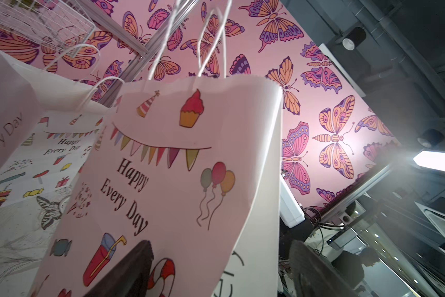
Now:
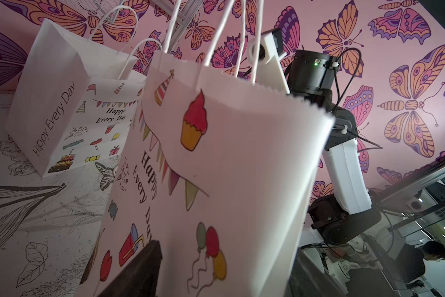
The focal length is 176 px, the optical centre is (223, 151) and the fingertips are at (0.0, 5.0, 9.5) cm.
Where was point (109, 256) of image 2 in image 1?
[65, 292]
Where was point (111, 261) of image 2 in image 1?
[69, 295]
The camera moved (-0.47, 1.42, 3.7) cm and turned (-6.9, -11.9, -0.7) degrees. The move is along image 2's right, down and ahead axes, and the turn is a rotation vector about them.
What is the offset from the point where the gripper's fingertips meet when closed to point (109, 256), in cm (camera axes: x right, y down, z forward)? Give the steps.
Same point in image 1: (65, 292)
Lens distortion: small
Without the rotation = (65, 292) rotated by (6.9, 11.9, 0.7) degrees = (129, 243)
Shift in x = 129 - 109 = 20 px
Pixels from centre = 129 - 223 = -94 px
Depth = (focal length * move right - pixels from centre * move ahead) / shift = (176 * (-0.47) - (-94) * 3.7) / 20 = (-82.72 - (-347.8)) / 20 = 265.08 / 20 = 13.3 cm
Right of the camera ~ -8.7 cm
Down from the camera ~ 7.5 cm
Offset = (right, down, depth) - fingertips = (-8.7, 7.5, 13.3) - (0.0, 5.0, 9.5) = (-8.7, 2.5, 3.8) cm
Between the fingers? no
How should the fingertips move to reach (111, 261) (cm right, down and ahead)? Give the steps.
Same point in image 1: (69, 295)
Lens distortion: small
Without the rotation = (69, 295) rotated by (6.9, 11.9, 0.7) degrees = (132, 246)
Shift in x = 132 - 111 = 21 px
Pixels from centre = 132 - 223 = -91 px
Depth = (focal length * move right - pixels from centre * move ahead) / shift = (176 * (-0.47) - (-91) * 3.7) / 21 = (-82.72 - (-336.7)) / 21 = 253.98 / 21 = 12.1 cm
Right of the camera ~ -7.7 cm
Down from the camera ~ 7.1 cm
Offset = (right, down, depth) - fingertips = (-7.7, 7.1, 12.1) - (0.0, 5.0, 9.5) = (-7.7, 2.1, 2.6) cm
Between the fingers? no
